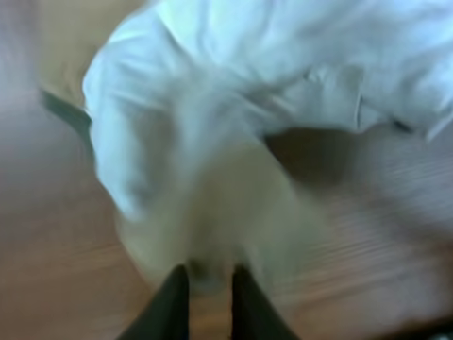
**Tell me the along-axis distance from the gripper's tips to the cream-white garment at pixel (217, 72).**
about 173 mm

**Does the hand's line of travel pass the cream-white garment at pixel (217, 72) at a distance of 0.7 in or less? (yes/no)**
no

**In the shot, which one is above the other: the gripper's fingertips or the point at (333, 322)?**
the gripper's fingertips

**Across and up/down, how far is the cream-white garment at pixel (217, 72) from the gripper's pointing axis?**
right by 3 mm, up by 37 mm

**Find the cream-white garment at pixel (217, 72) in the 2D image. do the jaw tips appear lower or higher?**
lower

